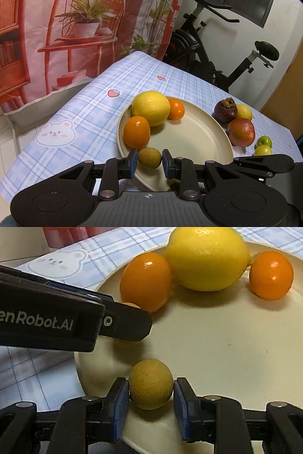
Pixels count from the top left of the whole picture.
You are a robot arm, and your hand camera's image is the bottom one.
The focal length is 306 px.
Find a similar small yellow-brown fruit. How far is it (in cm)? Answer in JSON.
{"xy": [152, 384], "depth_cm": 13.3}
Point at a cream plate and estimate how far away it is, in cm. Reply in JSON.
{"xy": [272, 368], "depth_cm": 18.3}
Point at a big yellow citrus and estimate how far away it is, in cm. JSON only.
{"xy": [206, 254], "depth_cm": 20.5}
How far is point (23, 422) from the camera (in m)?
0.075
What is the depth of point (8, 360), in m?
0.218
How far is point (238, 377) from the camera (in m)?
0.182
